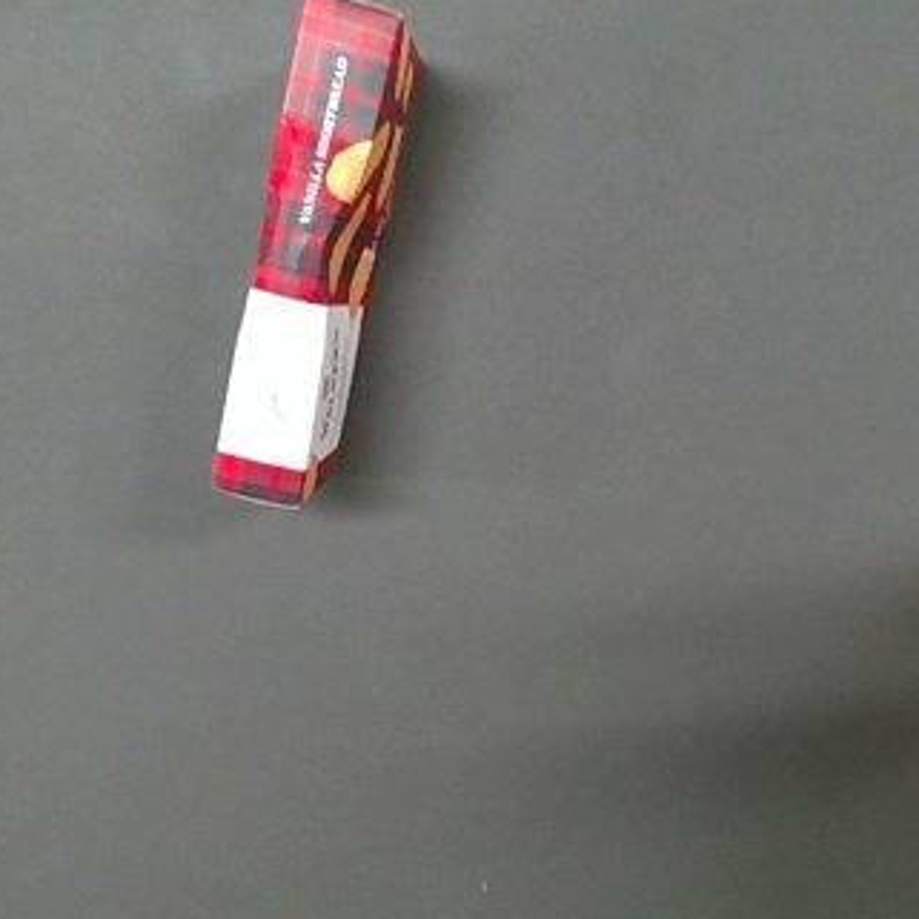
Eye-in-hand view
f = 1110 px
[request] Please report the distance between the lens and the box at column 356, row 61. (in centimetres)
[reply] 45.5 cm.
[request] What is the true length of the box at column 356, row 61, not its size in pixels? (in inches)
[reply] 8.4 in.
